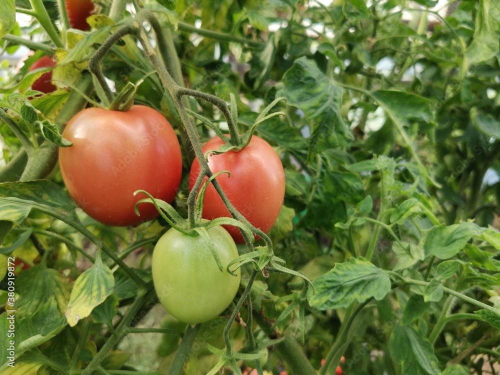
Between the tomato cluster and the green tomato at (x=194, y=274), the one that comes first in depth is the green tomato.
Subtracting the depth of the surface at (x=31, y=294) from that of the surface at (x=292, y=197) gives 7.3 cm.
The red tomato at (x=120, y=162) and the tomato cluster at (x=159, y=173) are 2.5 cm apart.
